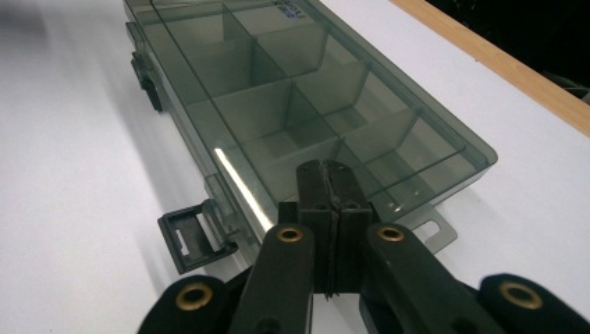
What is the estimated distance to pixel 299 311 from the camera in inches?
1.96

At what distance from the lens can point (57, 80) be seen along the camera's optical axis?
207 millimetres

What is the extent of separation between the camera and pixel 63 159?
0.171m

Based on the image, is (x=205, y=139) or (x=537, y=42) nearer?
(x=205, y=139)

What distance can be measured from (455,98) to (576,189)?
4.27 inches

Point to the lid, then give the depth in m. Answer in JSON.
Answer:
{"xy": [278, 89], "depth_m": 0.175}

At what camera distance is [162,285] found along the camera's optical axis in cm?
13.8

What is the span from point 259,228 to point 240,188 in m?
0.027

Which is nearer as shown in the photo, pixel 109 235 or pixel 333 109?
pixel 109 235

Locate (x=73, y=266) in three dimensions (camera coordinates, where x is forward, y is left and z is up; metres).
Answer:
(0.138, 0.102, -0.046)

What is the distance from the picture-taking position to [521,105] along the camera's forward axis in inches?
10.52

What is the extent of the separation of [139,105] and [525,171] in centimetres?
27.7

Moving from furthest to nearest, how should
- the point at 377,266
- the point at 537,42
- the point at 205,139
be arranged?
1. the point at 537,42
2. the point at 205,139
3. the point at 377,266

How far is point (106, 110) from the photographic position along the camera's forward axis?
19.7 centimetres

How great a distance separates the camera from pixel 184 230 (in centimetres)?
12.7

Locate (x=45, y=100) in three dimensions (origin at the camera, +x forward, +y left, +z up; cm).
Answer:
(19.5, 16.2, 4.3)

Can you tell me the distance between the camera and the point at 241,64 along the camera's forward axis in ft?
0.679

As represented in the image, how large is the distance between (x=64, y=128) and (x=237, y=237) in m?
0.143
